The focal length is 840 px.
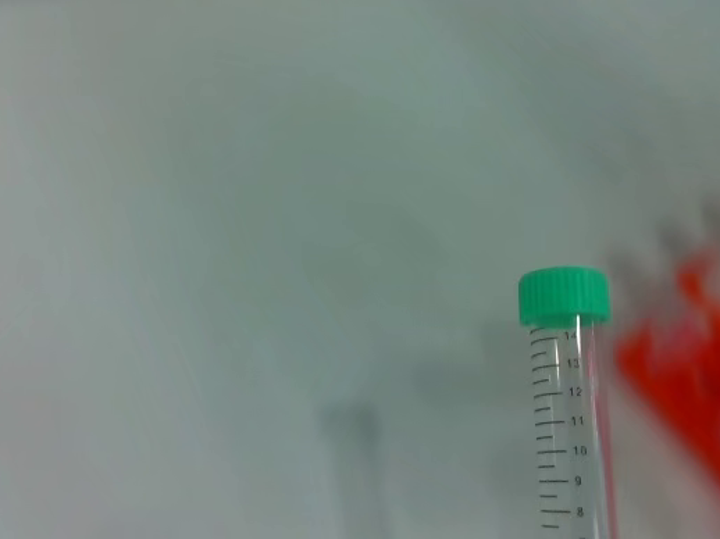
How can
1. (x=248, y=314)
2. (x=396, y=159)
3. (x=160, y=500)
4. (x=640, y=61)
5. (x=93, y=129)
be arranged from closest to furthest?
1. (x=160, y=500)
2. (x=248, y=314)
3. (x=93, y=129)
4. (x=396, y=159)
5. (x=640, y=61)

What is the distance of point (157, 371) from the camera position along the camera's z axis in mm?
295

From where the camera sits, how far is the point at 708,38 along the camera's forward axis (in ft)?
1.868

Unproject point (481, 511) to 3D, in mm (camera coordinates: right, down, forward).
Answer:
(42, 85, 297)

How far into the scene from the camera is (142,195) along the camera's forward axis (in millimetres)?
342

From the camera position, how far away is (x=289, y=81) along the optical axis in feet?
1.354

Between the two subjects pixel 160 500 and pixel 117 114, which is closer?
pixel 160 500

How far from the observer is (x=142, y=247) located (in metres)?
0.326

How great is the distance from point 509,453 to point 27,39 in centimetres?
27.2

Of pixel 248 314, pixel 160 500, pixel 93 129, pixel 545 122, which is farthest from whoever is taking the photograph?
pixel 545 122

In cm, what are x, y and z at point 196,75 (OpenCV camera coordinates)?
(-7.6, -9.1, 39.7)

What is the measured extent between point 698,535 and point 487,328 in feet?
0.360

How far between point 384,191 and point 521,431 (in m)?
0.125

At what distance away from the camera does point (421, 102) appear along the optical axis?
432 millimetres

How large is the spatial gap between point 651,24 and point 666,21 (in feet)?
0.055

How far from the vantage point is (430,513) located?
291 millimetres

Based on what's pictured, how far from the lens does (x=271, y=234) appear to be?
0.348 meters

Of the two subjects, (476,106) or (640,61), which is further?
(640,61)

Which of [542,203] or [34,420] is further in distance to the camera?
[542,203]

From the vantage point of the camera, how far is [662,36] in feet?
1.805

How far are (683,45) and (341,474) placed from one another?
0.404m

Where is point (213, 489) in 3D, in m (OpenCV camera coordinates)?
(-0.047, 0.070, 0.275)

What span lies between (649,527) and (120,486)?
188mm
